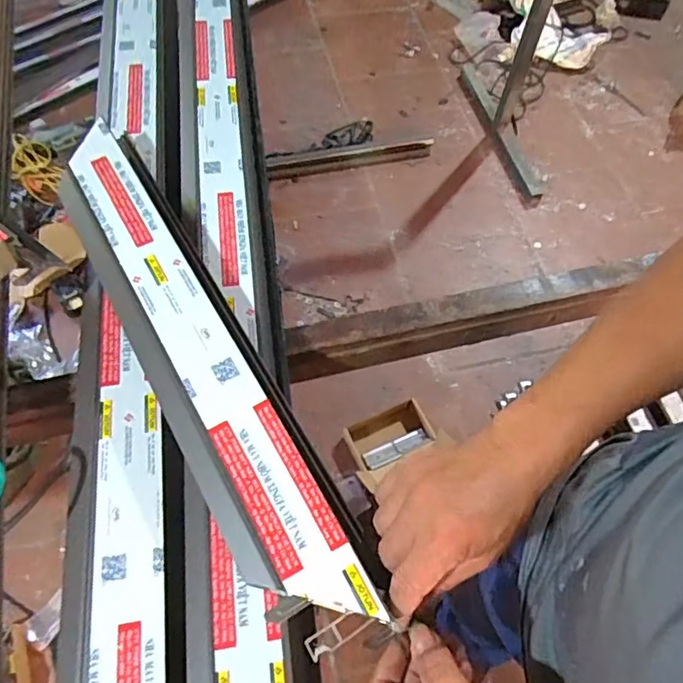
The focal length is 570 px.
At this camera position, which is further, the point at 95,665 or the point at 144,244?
the point at 144,244

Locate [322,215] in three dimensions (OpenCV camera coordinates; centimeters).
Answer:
(-5.7, -37.4, 168.2)

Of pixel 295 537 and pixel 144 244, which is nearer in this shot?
pixel 295 537

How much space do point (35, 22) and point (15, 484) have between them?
182.7 cm

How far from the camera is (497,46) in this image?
207.9cm

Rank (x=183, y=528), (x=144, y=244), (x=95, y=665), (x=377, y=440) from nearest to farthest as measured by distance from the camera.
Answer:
(x=95, y=665) → (x=183, y=528) → (x=144, y=244) → (x=377, y=440)

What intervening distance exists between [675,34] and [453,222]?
1393mm

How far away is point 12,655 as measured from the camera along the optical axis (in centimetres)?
110.2

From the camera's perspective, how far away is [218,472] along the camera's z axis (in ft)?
1.351

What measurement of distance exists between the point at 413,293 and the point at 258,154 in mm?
976

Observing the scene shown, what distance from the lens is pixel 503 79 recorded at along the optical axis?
2.003 meters

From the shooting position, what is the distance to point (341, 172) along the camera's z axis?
5.784 feet

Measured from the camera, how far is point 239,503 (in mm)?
400

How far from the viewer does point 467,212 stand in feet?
5.701

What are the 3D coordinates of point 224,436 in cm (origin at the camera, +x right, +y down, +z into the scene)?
(-8.6, 7.1, 41.9)

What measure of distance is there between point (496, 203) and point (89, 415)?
1553mm

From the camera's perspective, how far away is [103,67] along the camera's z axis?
675 mm

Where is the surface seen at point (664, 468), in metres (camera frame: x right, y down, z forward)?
(0.195, 0.077, 0.343)

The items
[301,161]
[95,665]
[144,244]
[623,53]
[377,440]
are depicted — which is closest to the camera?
[95,665]

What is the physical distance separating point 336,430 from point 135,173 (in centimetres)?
95.4

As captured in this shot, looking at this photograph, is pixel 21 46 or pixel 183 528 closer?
pixel 183 528

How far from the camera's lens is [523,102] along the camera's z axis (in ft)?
6.392

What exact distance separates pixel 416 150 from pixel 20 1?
160.6cm
